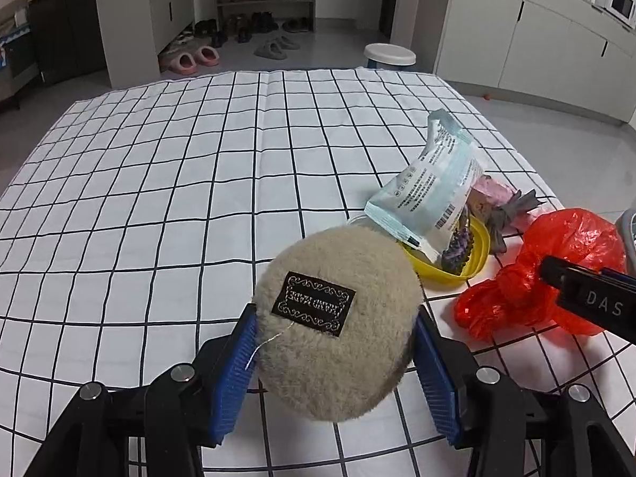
Q1. Once the photo is flipped top to bottom, which side of the frame holds the red plastic bag at (576,236), left or right? Format: JSON
A1. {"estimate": "right"}

Q2. If this photo were mirrored side-to-side, on which side of centre would the red plastic bag at (576,236) be: right or left? Format: JSON
A2. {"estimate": "left"}

Q3. Which half of the frame is the better place to drop a tool that must not touch the part of the yellow dish at (475,262), left or right? Format: JSON
A3. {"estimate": "left"}

